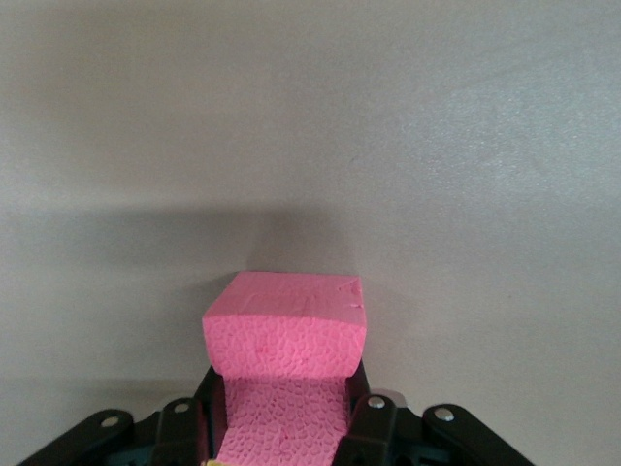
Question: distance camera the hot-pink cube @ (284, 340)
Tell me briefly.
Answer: The depth of the hot-pink cube @ (284, 340) is 13 centimetres.

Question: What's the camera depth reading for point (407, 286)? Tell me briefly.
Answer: Point (407, 286) sits 19 centimetres from the camera.

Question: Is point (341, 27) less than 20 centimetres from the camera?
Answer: Yes.

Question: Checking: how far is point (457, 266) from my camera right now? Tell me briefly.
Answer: From where the picture was taken, point (457, 266) is about 18 centimetres away.

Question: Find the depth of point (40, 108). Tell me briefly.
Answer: Point (40, 108) sits 19 centimetres from the camera.

